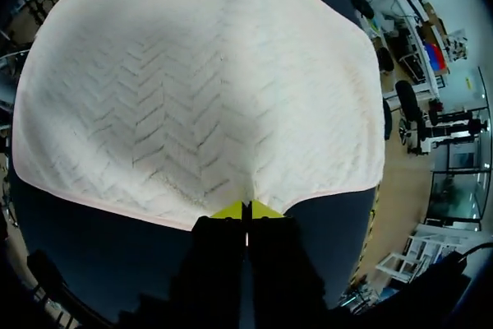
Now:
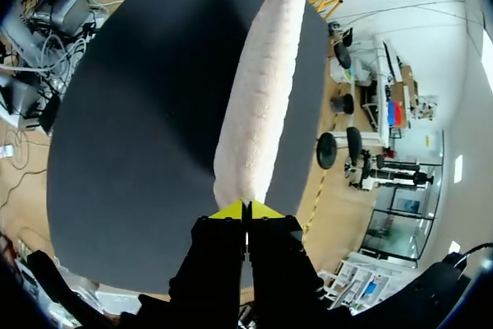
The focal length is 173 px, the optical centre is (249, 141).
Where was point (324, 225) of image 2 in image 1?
[390, 204]
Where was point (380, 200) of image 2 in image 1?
[438, 160]
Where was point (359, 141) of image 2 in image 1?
[412, 97]
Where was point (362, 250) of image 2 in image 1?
[428, 220]
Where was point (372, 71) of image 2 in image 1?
[395, 18]
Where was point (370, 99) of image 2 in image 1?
[405, 49]
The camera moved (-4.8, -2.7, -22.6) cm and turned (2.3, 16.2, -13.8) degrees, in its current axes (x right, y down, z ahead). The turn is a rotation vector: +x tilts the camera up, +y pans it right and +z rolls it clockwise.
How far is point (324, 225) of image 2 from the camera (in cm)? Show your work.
In image 1: (390, 204)
Lens distortion: too large to triangulate
Estimated depth: about 190.7 cm
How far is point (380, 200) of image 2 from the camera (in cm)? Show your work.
In image 1: (438, 160)
Lens distortion: too large to triangulate
Estimated depth: about 317.6 cm
